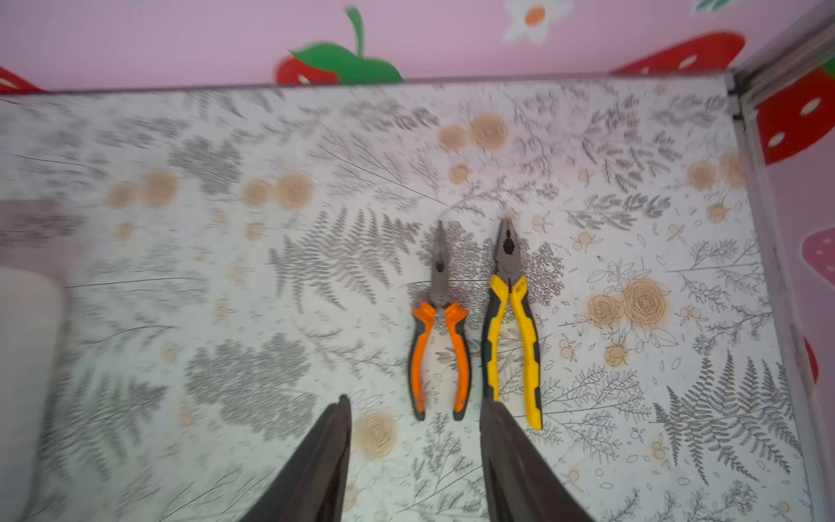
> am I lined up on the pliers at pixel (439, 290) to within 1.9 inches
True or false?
false
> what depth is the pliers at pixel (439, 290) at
roughly 10.7 inches
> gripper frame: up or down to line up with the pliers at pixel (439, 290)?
down
